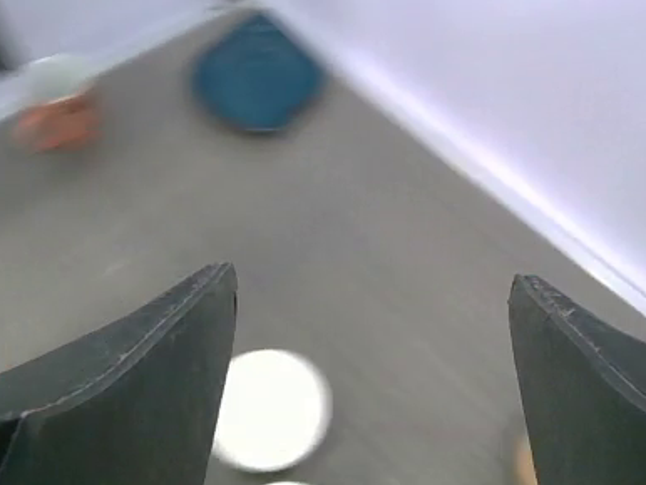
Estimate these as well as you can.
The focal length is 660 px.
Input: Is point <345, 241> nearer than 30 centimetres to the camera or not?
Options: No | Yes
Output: No
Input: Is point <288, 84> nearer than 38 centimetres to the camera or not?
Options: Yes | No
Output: No
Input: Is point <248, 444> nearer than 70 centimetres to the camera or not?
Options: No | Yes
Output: Yes
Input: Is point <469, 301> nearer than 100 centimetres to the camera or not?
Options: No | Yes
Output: Yes
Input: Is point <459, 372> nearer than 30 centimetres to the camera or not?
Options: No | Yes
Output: No
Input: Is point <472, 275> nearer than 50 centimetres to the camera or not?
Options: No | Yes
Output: No
